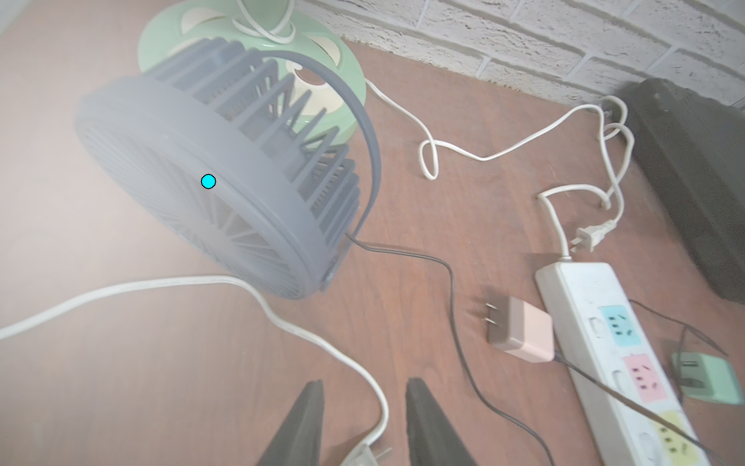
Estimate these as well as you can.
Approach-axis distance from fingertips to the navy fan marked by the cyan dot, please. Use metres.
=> 0.024 m more.
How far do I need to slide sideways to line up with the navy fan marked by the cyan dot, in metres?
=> Probably 0.054 m to the left.
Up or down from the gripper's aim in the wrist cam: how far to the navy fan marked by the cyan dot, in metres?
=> Just 0.064 m up.
